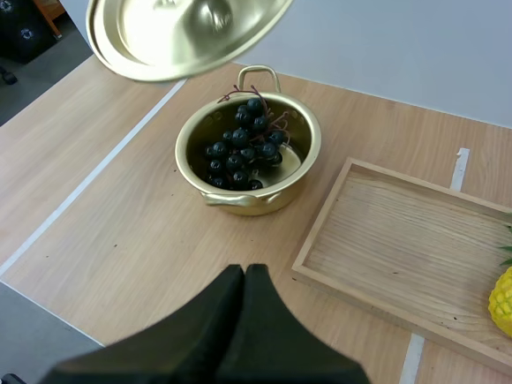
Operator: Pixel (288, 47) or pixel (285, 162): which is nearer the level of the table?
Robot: pixel (285, 162)
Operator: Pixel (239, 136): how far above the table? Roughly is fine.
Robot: 7cm
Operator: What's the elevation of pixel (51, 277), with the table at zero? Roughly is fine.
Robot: 0cm
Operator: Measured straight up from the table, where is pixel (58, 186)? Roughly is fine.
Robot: 0cm
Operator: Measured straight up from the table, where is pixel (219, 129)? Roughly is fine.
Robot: 5cm
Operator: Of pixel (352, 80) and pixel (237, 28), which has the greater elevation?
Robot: pixel (237, 28)
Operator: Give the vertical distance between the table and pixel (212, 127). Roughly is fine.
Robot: 5cm
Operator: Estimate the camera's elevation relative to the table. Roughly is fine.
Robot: 35cm
